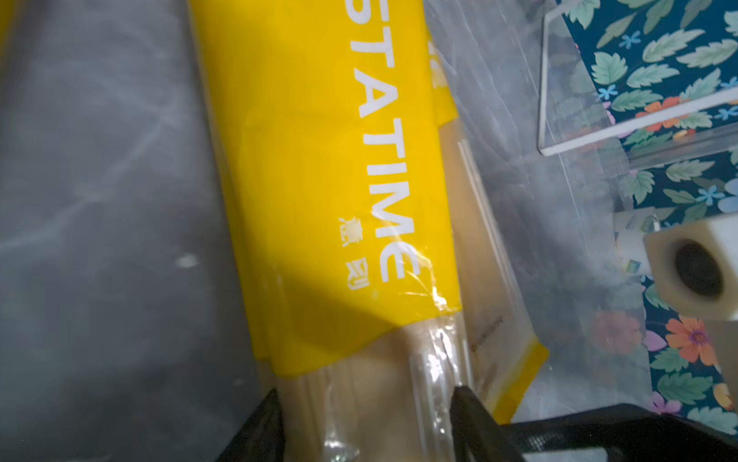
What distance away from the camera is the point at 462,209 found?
0.15 meters

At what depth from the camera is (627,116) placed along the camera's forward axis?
626 millimetres

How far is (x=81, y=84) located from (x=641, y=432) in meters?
0.22

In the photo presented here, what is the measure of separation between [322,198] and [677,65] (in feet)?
2.44

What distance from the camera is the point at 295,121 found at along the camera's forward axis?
91mm

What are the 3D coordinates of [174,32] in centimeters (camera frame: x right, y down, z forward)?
(-6.5, -6.2, 10.2)

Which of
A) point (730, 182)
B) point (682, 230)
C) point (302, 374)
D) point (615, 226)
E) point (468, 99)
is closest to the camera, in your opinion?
point (302, 374)

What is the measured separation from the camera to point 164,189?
9.4 centimetres

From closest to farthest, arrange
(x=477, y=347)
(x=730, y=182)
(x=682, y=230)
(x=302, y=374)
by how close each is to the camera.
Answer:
(x=302, y=374) < (x=682, y=230) < (x=477, y=347) < (x=730, y=182)

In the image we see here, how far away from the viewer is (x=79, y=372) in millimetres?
76

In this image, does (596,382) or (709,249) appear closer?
(709,249)

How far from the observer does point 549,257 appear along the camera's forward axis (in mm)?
290

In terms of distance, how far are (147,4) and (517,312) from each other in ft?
0.67

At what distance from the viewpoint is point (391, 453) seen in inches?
3.74

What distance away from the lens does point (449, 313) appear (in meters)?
0.11

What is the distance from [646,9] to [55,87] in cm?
69.3

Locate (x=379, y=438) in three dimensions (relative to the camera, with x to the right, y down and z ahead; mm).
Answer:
(3, 61, 94)

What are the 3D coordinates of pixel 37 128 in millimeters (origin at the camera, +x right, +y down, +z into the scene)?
(-84, -24, 77)

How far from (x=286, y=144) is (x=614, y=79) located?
0.72 metres

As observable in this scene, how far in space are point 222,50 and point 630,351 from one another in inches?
24.25

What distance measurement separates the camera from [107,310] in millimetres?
81

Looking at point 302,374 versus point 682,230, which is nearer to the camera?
point 302,374
